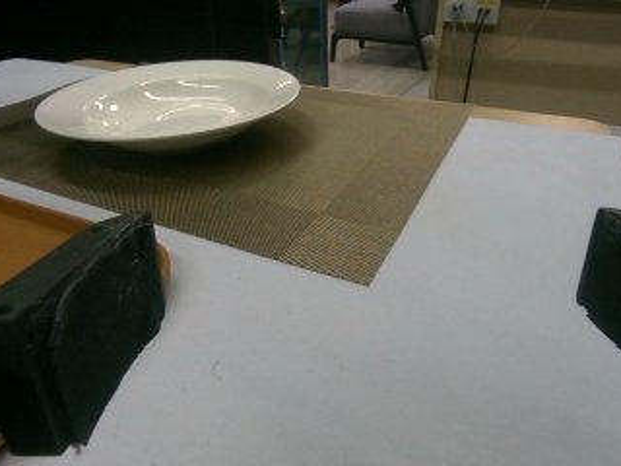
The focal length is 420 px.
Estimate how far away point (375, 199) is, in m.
0.280
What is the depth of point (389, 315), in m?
0.194
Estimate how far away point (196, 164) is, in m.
0.329
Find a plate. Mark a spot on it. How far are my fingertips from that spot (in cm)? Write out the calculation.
Where the fingertips would meet: pixel (374, 257), depth ~ 11.2 cm
Plate: pixel (167, 96), depth ~ 42.1 cm
Forward = object depth - fingertip depth = 42.1 - 11.2 = 30.9 cm
Right of the fingertips ~ -18.2 cm
Down from the fingertips ~ -14.3 cm
Distance = sqrt(forward**2 + right**2 + down**2) = sqrt(30.9**2 + (-18.2)**2 + (-14.3)**2) = 38.6 cm
